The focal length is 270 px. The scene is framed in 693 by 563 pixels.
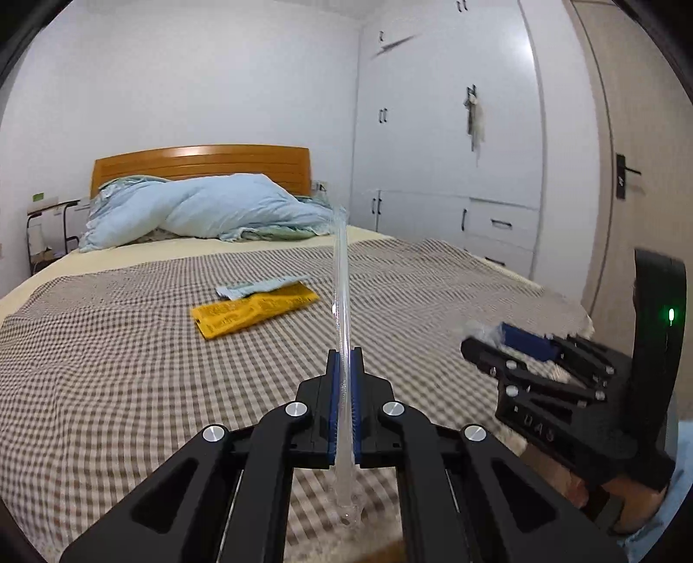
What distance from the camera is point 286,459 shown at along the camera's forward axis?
65mm

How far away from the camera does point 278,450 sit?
6.5 cm

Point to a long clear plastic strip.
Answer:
(341, 277)

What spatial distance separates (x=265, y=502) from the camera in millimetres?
46

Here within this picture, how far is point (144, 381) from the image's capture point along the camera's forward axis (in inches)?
6.53

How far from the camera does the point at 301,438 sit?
0.075 metres

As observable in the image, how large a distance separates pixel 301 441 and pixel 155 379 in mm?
175

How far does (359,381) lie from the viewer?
99 mm

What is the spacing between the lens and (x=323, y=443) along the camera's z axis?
7.3cm

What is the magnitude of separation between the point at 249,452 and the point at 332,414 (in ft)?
0.107

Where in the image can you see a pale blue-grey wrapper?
(260, 287)

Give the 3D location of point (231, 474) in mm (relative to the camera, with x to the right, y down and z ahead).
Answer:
(-34, 55, 63)

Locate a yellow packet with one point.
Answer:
(256, 310)

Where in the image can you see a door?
(624, 182)

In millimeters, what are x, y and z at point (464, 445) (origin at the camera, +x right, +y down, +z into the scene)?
(34, 43, 62)

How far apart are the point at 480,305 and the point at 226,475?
408 mm

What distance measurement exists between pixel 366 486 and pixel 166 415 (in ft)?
0.460

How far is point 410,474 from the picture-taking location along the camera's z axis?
54 millimetres
